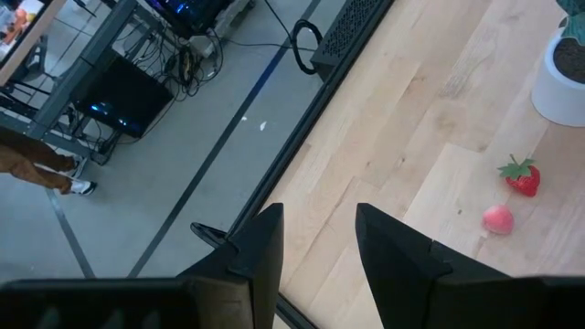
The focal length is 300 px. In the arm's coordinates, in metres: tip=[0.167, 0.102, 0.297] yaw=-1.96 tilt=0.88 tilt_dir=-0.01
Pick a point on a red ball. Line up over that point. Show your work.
Red ball: pixel (498, 217)
Spot straight below the gripper: (410, 281)
Error right in the picture ≈ 0.108 m
Error up in the picture ≈ 0.061 m
Picture right, in the arm's axes = (cos(yaw), sin(yaw)) = (cos(-1.96), sin(-1.96)) = (-0.379, -0.925)
Picture up, in the arm's axes = (-sin(yaw), cos(yaw)) = (0.925, -0.379)
Move = error right · picture right + error up · picture up = 0.108 · (-0.379, -0.925) + 0.061 · (0.925, -0.379) = (0.015, -0.123) m
New position = tip + move = (0.167, 0.102) + (0.015, -0.123) = (0.182, -0.021) m
Length of the move = √(0.015² + (-0.123)²) = 0.124 m
Lined up before the move (within 0.02 m)? 0.124 ≥ 0.02, so no
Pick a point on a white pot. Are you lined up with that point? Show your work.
White pot: pixel (558, 92)
Spot straight below the gripper: (410, 281)
Error right in the picture ≈ 0.193 m
Error up in the picture ≈ 0.184 m
Picture right, in the arm's axes = (cos(yaw), sin(yaw)) = (cos(-1.96), sin(-1.96)) = (-0.379, -0.925)
Picture up, in the arm's axes = (-sin(yaw), cos(yaw)) = (0.925, -0.379)
Move = error right · picture right + error up · picture up = 0.193 · (-0.379, -0.925) + 0.184 · (0.925, -0.379) = (0.097, -0.248) m
New position = tip + move = (0.167, 0.102) + (0.097, -0.248) = (0.264, -0.146) m
Length of the move = √(0.097² + (-0.248)²) = 0.266 m
Lined up (within 0.02 m)? 0.266 ≥ 0.02, so no
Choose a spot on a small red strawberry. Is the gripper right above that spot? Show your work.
Small red strawberry: pixel (521, 174)
Spot straight below the gripper: (410, 281)
Error right in the picture ≈ 0.141 m
Error up in the picture ≈ 0.107 m
Picture right, in the arm's axes = (cos(yaw), sin(yaw)) = (cos(-1.96), sin(-1.96)) = (-0.379, -0.925)
Picture up, in the arm's axes = (-sin(yaw), cos(yaw)) = (0.925, -0.379)
Move = error right · picture right + error up · picture up = 0.141 · (-0.379, -0.925) + 0.107 · (0.925, -0.379) = (0.046, -0.171) m
New position = tip + move = (0.167, 0.102) + (0.046, -0.171) = (0.213, -0.069) m
Length of the move = √(0.046² + (-0.171)²) = 0.177 m
Lined up (within 0.02 m)? 0.177 ≥ 0.02, so no
